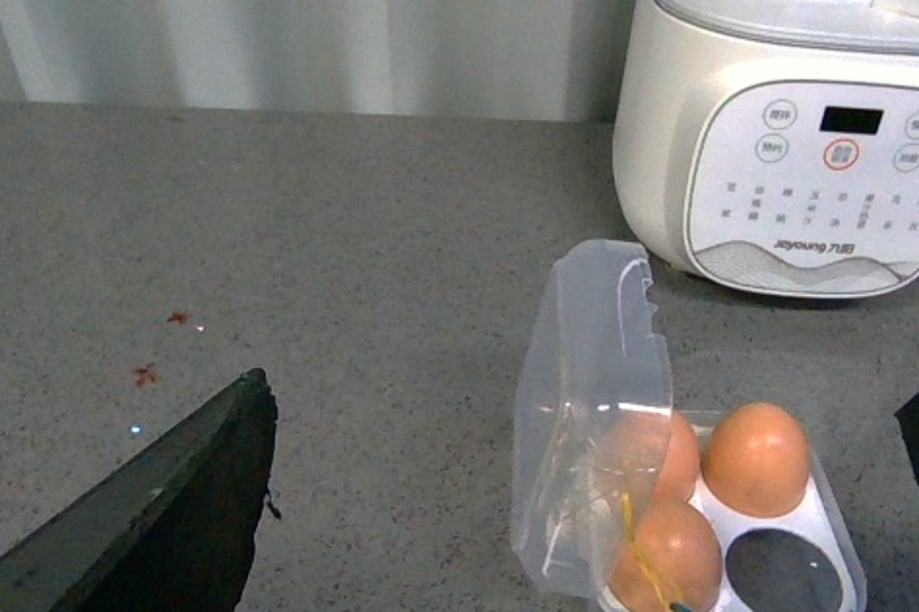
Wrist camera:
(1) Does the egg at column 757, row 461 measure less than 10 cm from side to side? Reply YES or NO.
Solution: YES.
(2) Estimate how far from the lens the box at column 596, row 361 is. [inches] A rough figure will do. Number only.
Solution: 9
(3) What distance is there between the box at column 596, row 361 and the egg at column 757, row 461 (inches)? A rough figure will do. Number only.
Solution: 5
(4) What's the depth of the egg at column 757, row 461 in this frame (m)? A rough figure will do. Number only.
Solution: 0.31
